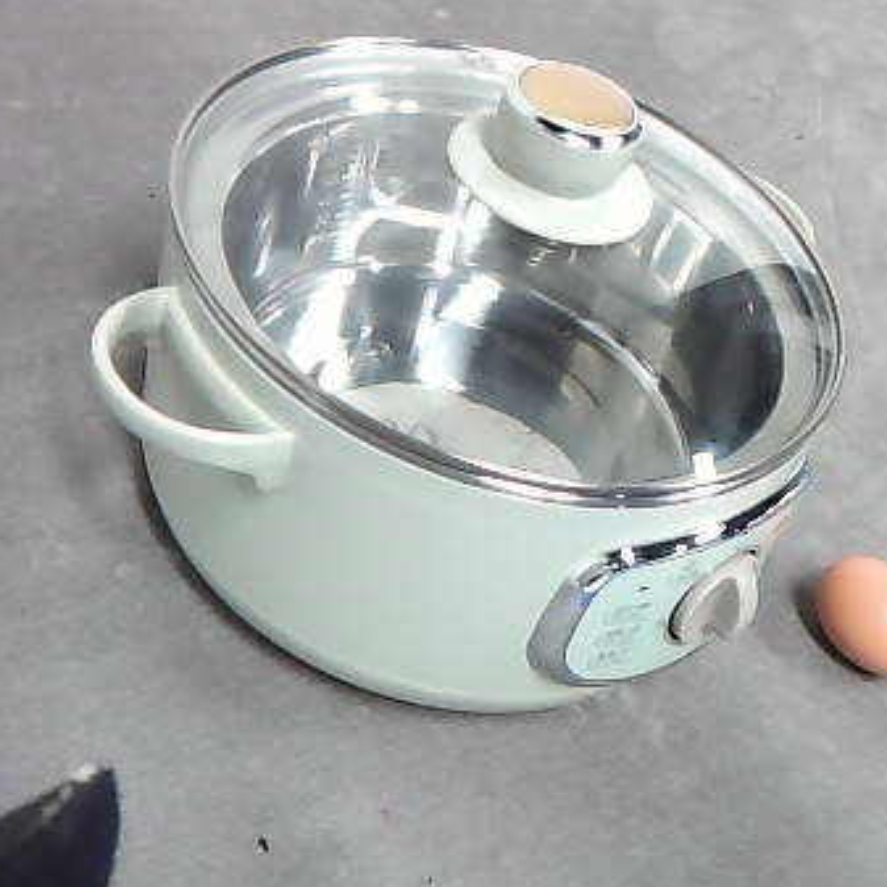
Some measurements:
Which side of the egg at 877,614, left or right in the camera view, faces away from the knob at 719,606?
Right.

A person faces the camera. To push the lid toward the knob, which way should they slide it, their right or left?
Left.

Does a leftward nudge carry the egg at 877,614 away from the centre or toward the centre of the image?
Toward the centre.

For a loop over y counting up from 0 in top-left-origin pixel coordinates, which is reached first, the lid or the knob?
The lid.

